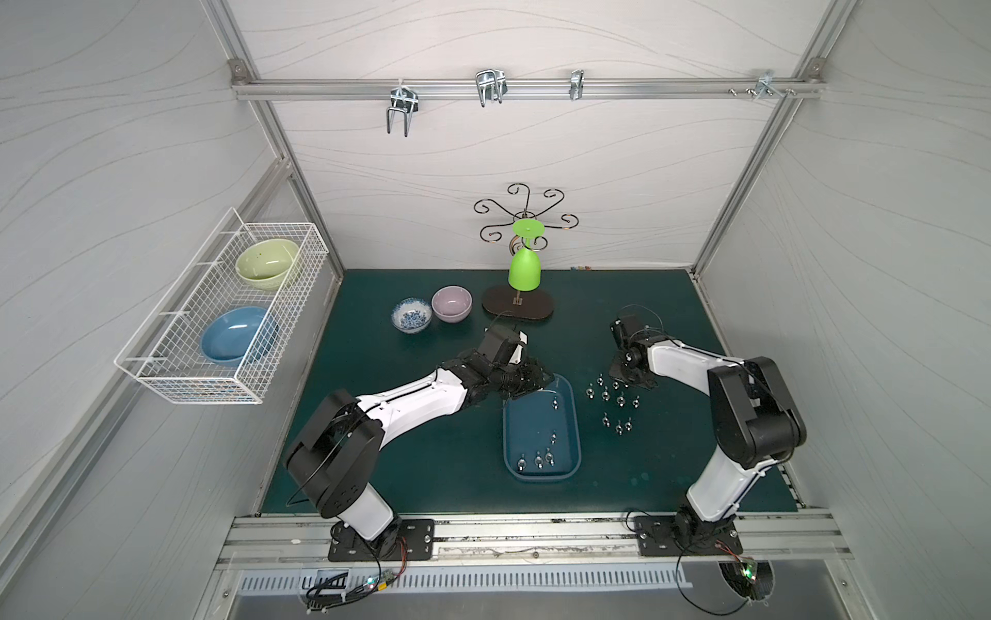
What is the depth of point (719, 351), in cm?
104.8
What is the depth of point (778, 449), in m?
0.49
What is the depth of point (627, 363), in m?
0.78
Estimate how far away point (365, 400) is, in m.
0.50
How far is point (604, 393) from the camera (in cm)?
95.3
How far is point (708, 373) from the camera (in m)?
0.53
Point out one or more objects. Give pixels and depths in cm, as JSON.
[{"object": "teal plastic storage box", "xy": [542, 427], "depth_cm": 89.6}, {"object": "black metal cup stand", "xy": [523, 298], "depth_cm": 113.7}, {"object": "pink bowl", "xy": [452, 304], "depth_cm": 110.3}, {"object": "green plastic goblet", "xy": [525, 264], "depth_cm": 92.7}, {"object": "aluminium front base rail", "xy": [614, 536], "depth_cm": 77.1}, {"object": "blue patterned small bowl", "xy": [410, 316], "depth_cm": 110.4}]
